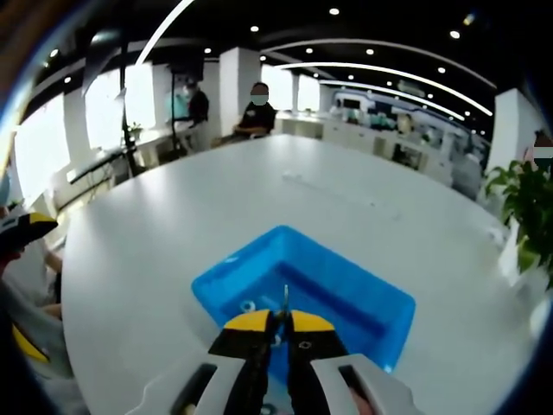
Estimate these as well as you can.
<question>Which sits closer to the camera, the spot at pixel (215,201) or the spot at pixel (377,183), in this frame?</question>
<answer>the spot at pixel (215,201)</answer>
<question>What distance is there between the spot at pixel (389,103) and the spot at pixel (254,186)? Round it. Write numbers in words.</question>
<answer>five hundred twenty-seven centimetres</answer>
<question>Distance from camera to the spot at pixel (414,136): does it exceed 560 centimetres?</question>
<answer>no</answer>
